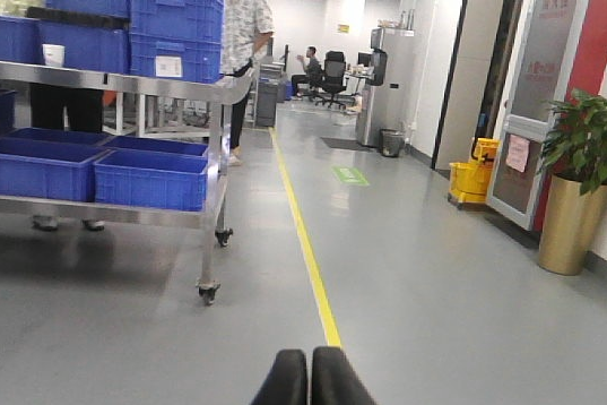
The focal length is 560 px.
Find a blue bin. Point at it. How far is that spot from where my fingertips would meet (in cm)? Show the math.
Where the fingertips would meet: at (313, 387), depth ≈ 12.0 cm
Blue bin: at (132, 178), depth ≈ 212.5 cm
Forward = object depth - fingertip depth = 212.5 - 12.0 = 200.5 cm
Right of the fingertips ≈ -68.0 cm
Down from the fingertips ≈ -29.5 cm
Straight-line distance = √(forward² + right² + down²) = √(200.5² + (-68.0)² + (-29.5)²) = 213.8 cm
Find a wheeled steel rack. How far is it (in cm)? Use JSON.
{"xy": [227, 91], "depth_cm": 198.1}
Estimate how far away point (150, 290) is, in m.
2.347
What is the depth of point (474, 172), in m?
4.244
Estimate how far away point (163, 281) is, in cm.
245.1
